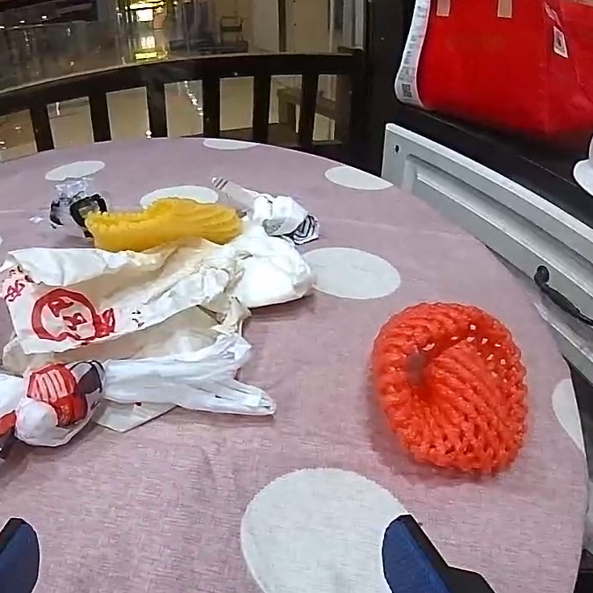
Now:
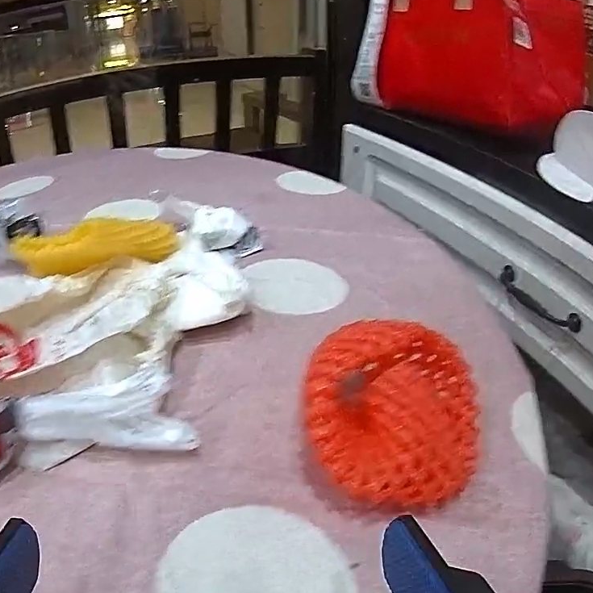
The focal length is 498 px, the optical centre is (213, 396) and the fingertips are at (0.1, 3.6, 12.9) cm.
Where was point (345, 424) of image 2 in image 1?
[412, 395]
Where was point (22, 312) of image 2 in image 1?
[99, 283]
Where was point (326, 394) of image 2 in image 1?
[398, 365]
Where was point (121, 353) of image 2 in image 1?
[196, 325]
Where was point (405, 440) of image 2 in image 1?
[466, 410]
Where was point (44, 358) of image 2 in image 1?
[121, 327]
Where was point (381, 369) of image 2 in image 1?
[441, 348]
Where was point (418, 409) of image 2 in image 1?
[477, 383]
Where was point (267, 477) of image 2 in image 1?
[337, 442]
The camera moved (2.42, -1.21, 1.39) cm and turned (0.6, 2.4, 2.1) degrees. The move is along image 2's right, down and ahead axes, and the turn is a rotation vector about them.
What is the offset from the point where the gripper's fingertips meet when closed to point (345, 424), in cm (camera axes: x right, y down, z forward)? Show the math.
Match in image 1: (412, 395)
Lens distortion: too large to triangulate
Estimated depth: about 17.8 cm
Right of the camera = (x - centre x) * depth / focal length = (345 - 213) * 17.8 / 498 = 4.7 cm
Down from the camera = (y - centre y) * depth / focal length = (424 - 396) * 17.8 / 498 = 1.0 cm
Offset = (right, down, depth) - fingertips = (4.7, 1.0, 17.8) - (0.1, 3.6, 12.9) = (4.6, -2.6, 4.9) cm
Between the fingers? no
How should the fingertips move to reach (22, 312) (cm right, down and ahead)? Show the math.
Match in image 1: (99, 283)
Lens distortion: too large to triangulate
Estimated depth: about 23.7 cm
Right of the camera: about -9.7 cm
Down from the camera: about -4.2 cm
Offset = (right, down, depth) - fingertips = (-9.7, -4.2, 23.7) - (0.1, 3.6, 12.9) = (-9.8, -7.8, 10.8) cm
Between the fingers? no
